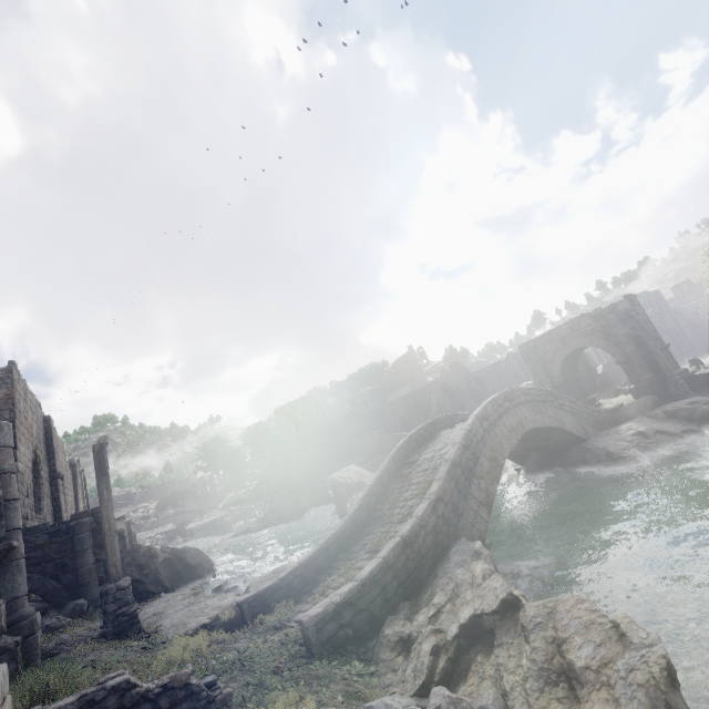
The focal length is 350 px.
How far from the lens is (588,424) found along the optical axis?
16.0m

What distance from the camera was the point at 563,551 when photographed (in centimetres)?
1061

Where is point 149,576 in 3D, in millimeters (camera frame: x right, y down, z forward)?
(-8953, 9677, 15445)

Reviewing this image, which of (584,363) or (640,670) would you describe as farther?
(584,363)

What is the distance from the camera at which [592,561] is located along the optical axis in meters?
9.45

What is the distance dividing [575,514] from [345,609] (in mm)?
10889

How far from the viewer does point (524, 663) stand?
4.52 m

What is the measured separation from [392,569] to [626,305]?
2287 cm

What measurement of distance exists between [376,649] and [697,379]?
76.6 feet

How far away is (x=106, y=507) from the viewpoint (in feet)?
31.0

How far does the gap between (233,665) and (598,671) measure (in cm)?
556

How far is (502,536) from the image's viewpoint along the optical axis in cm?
1363

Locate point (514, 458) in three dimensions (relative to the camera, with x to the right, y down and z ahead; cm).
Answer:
(812, 525, 1798)

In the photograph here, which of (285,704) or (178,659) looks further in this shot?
(178,659)

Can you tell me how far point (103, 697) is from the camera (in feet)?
13.2

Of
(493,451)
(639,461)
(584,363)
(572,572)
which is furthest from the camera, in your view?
(584,363)

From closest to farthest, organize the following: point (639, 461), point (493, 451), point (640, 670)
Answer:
point (640, 670), point (493, 451), point (639, 461)

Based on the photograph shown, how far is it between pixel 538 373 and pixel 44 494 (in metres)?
30.8

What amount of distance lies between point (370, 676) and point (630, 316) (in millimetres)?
24190

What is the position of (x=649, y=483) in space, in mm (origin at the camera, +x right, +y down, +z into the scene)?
(10944, 4784, 13141)

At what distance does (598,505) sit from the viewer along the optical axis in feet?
45.0

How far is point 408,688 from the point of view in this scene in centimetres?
501

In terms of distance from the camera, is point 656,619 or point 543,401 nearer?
point 656,619
